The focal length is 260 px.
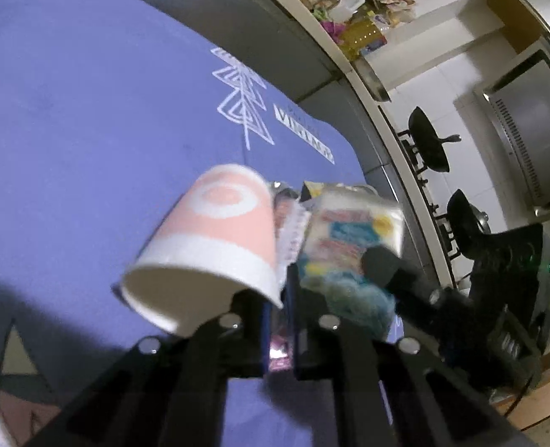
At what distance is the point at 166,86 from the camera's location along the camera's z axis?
18.1 cm

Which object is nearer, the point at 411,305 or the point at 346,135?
the point at 411,305

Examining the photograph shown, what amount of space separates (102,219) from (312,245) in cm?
11.6

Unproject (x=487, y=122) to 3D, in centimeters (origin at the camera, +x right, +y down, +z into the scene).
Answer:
(111.4, -51.3, 92.8)

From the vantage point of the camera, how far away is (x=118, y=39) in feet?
0.487

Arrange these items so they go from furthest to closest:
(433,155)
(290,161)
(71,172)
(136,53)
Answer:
(433,155), (290,161), (136,53), (71,172)

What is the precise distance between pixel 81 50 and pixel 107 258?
0.156 m

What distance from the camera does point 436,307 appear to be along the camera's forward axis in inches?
3.96

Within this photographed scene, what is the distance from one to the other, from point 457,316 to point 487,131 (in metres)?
1.420

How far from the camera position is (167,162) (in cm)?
16.1

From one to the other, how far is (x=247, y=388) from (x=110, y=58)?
0.853 feet

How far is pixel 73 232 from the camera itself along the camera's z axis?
98 mm

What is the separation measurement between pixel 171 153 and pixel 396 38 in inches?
55.30

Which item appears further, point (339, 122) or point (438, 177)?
point (438, 177)

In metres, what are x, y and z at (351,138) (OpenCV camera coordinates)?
(0.268, -0.298, 0.847)

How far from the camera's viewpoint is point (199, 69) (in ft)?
0.752

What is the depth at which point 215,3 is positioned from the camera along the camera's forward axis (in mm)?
384

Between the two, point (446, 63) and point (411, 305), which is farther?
point (446, 63)

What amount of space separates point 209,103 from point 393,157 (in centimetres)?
72.0

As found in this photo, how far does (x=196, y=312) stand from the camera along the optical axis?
0.382 feet

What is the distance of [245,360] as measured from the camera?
0.220 ft

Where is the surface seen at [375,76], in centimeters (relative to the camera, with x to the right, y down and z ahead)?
(40.7, -58.5, 86.2)

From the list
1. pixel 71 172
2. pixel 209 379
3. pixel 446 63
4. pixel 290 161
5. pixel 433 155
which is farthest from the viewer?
pixel 446 63
